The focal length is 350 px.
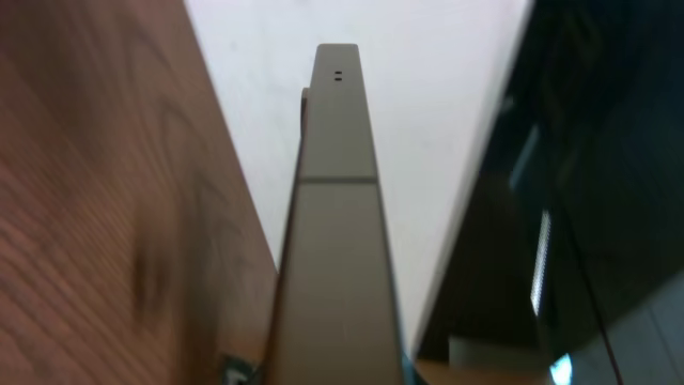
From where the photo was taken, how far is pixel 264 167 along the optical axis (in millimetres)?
571

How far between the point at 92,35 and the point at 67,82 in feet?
0.15

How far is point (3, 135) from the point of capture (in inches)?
8.93

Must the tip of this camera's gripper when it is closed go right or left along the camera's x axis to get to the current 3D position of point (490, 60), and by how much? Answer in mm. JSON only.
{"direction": "right", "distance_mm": 166}

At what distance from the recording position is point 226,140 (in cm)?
52.0

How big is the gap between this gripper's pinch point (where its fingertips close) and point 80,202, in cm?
29.3

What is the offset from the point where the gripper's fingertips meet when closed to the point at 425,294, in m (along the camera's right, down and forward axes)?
(0.193, 0.207, 0.728)

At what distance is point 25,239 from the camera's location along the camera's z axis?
0.810 ft

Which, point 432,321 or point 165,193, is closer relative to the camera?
point 165,193

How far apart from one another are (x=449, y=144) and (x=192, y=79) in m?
0.34

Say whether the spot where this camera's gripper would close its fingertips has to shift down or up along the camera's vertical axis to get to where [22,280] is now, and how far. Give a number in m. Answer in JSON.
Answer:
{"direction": "down", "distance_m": 0.030}

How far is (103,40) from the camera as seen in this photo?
289 mm

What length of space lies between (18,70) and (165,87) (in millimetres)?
147

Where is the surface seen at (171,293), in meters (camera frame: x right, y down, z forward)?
(-0.216, 0.125, 0.430)

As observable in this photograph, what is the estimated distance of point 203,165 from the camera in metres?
0.47

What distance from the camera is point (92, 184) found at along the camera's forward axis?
29.7 centimetres

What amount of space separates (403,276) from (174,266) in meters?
0.49

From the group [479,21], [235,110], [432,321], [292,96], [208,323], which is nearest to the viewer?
[479,21]

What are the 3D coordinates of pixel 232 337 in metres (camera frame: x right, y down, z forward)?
(-0.205, 0.263, 0.630)

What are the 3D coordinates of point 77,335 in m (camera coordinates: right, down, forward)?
(-0.232, 0.123, 0.298)

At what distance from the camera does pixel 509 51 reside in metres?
0.39

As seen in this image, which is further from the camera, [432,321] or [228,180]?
[432,321]

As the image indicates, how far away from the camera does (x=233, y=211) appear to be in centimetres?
57.9

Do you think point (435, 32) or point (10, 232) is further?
point (435, 32)

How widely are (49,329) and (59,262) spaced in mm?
54

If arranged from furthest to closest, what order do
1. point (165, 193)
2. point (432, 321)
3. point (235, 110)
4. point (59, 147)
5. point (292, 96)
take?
point (432, 321)
point (235, 110)
point (292, 96)
point (165, 193)
point (59, 147)

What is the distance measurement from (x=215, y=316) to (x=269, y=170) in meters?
0.25
